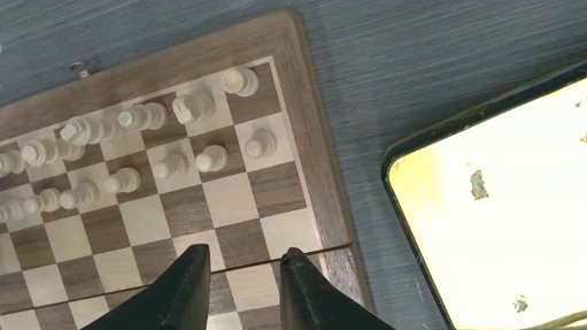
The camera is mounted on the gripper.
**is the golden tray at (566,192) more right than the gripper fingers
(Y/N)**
Y

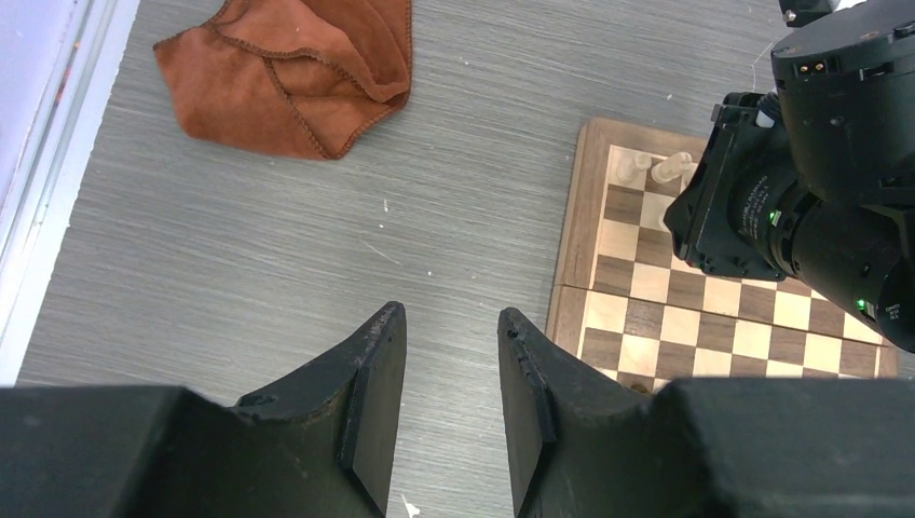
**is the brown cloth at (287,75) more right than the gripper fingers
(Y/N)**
N

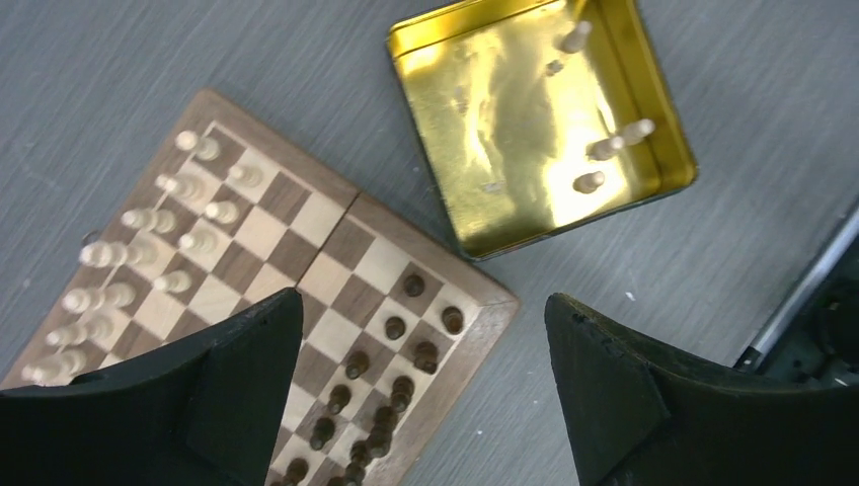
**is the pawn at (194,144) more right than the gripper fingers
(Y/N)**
N

